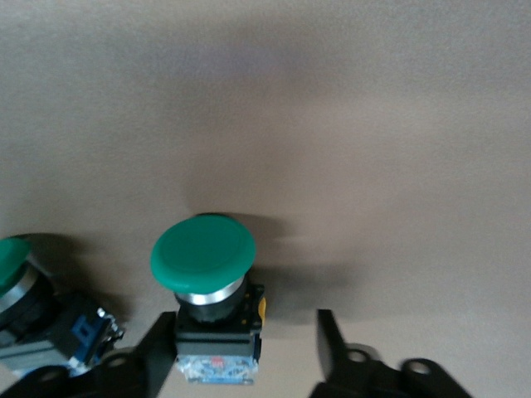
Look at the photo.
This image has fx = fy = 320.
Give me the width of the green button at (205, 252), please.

To grasp the green button at (205, 252), the gripper must open about 38 millimeters.

